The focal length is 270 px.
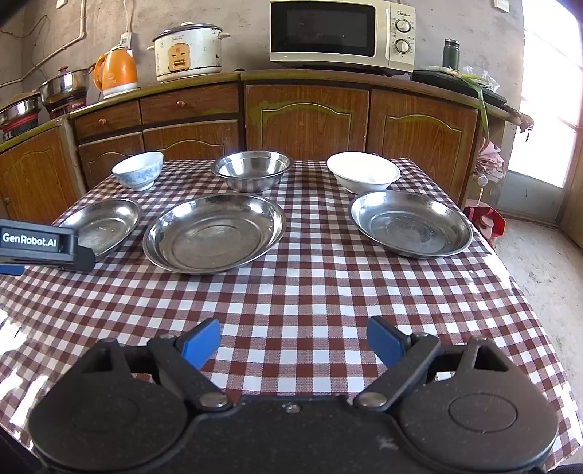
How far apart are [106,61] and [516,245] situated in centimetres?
227.7

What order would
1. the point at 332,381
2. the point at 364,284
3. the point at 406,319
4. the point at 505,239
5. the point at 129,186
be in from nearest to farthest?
the point at 332,381
the point at 406,319
the point at 364,284
the point at 129,186
the point at 505,239

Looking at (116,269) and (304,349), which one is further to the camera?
(116,269)

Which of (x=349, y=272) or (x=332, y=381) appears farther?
(x=349, y=272)

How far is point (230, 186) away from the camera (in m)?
0.54

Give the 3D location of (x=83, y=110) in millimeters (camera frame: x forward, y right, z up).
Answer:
(723, -838, 582)

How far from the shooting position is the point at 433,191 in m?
0.55

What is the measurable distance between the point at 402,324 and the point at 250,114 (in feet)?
2.44

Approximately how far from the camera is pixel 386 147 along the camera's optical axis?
0.77 metres

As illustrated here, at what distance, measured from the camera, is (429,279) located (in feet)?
1.08

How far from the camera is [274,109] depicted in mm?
736

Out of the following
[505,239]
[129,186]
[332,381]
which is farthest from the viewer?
[505,239]

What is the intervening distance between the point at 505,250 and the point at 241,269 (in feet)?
4.76

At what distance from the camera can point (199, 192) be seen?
0.54 m

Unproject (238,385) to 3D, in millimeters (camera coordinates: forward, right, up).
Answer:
(222, -48, -117)

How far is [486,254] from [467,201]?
0.79 m

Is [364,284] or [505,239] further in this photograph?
[505,239]

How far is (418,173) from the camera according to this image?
0.63 m

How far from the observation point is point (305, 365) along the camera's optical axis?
239 mm

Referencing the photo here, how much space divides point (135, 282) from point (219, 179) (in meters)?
0.34

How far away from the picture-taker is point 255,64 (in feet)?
3.37

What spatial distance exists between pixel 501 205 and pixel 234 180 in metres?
1.83

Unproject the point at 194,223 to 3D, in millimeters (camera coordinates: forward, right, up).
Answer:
(436, -166, 54)
